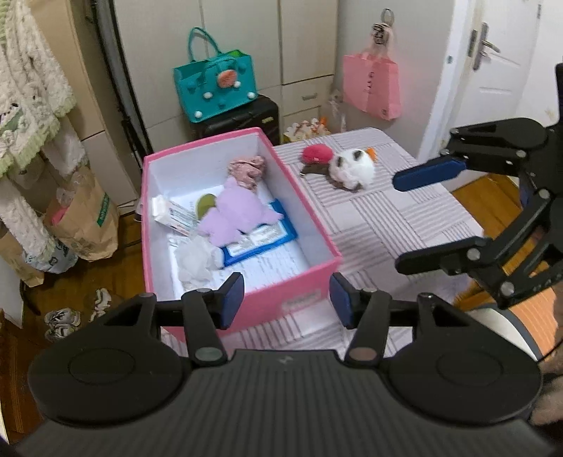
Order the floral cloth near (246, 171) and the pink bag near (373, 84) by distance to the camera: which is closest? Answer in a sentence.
That would be the floral cloth.
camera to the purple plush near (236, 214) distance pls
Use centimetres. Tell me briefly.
Close to 37.7 cm.
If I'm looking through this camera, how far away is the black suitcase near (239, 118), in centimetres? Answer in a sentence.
It's 95.8 cm away.
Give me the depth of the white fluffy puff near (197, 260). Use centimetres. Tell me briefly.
32.8 cm.
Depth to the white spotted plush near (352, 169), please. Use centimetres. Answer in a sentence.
The depth is 44.7 cm.
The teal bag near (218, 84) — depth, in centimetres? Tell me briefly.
Depth: 84.0 cm.
